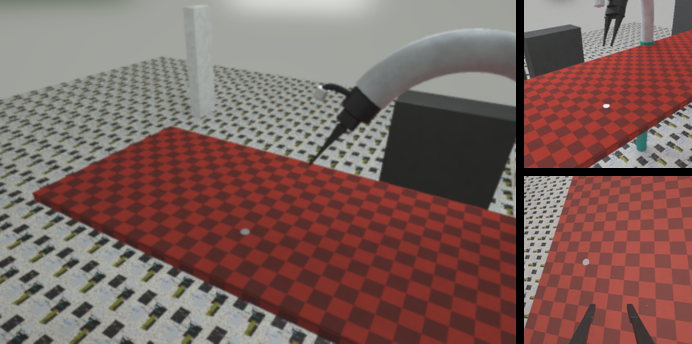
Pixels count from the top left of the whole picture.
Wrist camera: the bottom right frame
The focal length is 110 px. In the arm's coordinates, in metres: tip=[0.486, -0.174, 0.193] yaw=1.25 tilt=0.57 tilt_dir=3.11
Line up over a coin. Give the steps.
Coin: pixel (585, 262)
Spot straight below the gripper: (622, 302)
Offset right in the picture: about -0.107 m
Offset up in the picture: about 0.116 m
Picture right, in the arm's axes = (cos(yaw), sin(yaw)) = (cos(1.25), sin(1.25)) = (0.315, 0.949)
Picture up, in the arm's axes = (-sin(yaw), cos(yaw)) = (-0.949, 0.315)
Move = offset right * picture right + offset up * picture up = -0.107 * (0.315, 0.949) + 0.116 * (-0.949, 0.315) = (-0.144, -0.065) m
Target = tip + move = (0.486, -0.174) + (-0.144, -0.065) = (0.342, -0.239) m
Length of the move = sqrt((-0.144)^2 + (-0.065)^2) = 0.158 m
Lined up to begin with (within 0.02 m)? 0.158 >= 0.02, so no
